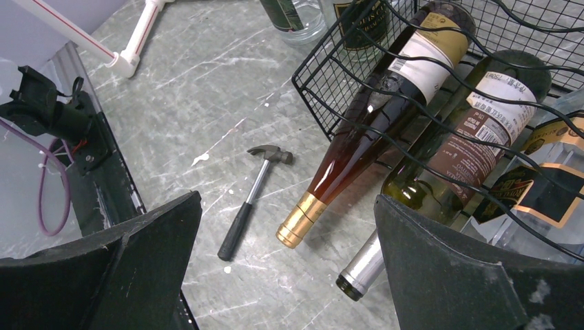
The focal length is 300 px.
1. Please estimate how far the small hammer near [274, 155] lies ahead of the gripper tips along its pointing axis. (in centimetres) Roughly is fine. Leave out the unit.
19
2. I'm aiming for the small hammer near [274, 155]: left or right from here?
left
